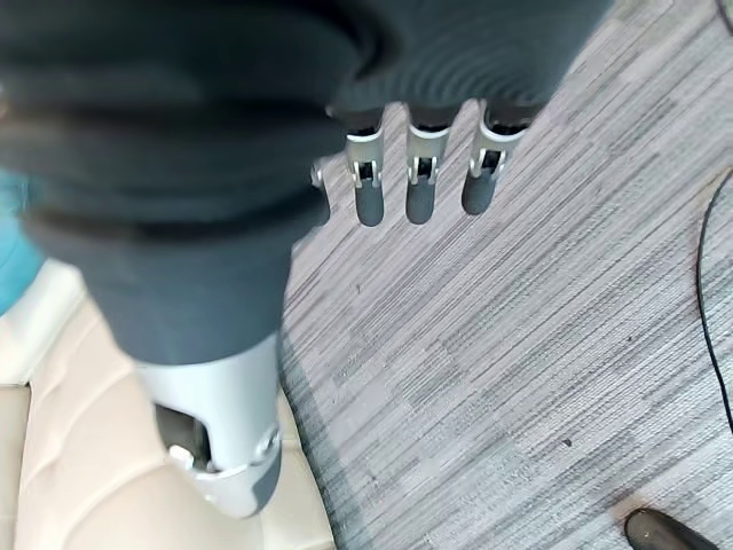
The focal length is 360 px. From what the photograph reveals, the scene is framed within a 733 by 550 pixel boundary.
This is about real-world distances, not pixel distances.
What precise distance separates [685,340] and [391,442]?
475 mm

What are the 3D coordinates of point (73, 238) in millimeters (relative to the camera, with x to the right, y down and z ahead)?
(-54, -11, 71)

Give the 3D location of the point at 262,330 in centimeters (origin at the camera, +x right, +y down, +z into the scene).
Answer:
(-2.5, 1.1, 10.5)

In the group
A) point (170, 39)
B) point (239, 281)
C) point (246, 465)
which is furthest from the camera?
point (246, 465)

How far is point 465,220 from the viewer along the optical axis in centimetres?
71.7

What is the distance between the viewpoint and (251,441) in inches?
5.69

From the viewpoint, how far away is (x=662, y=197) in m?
0.54

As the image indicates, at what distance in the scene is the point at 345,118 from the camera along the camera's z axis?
0.10m

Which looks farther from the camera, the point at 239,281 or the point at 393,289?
the point at 393,289

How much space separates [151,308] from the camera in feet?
0.24

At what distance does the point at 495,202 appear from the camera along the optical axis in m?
0.69

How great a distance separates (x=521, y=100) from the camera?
2.73 inches

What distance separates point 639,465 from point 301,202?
0.63m

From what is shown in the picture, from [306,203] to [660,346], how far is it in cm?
62.4

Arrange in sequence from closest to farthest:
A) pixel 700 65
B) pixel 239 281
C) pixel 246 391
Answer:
pixel 239 281 < pixel 246 391 < pixel 700 65

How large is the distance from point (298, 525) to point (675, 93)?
0.93 metres

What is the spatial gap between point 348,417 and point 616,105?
2.436 ft

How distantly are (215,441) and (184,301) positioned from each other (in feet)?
0.29

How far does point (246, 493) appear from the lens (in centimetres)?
16.5

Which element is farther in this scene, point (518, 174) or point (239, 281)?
point (518, 174)

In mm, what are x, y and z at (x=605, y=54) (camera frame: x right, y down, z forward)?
(462, -430, 649)

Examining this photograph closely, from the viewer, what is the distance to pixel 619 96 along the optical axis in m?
0.61

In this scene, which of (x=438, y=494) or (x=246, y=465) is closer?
(x=246, y=465)
